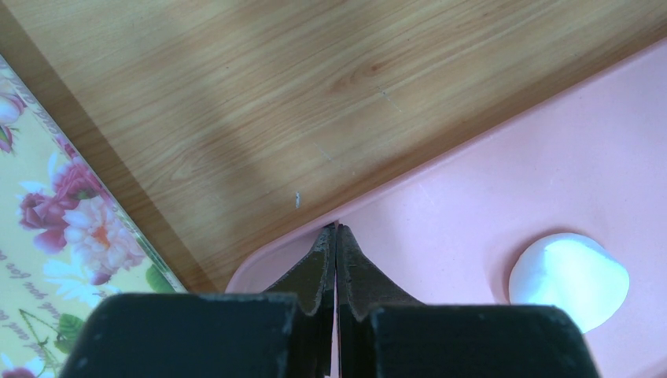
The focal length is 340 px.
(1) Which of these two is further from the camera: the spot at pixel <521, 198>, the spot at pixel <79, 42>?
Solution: the spot at pixel <521, 198>
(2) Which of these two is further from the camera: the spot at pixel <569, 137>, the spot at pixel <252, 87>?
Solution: the spot at pixel <569, 137>
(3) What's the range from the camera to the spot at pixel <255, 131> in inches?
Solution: 5.4 in
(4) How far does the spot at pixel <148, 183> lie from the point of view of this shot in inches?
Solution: 5.3 in
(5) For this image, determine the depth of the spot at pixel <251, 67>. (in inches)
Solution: 5.1 in
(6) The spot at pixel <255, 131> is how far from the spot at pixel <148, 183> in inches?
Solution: 1.8 in
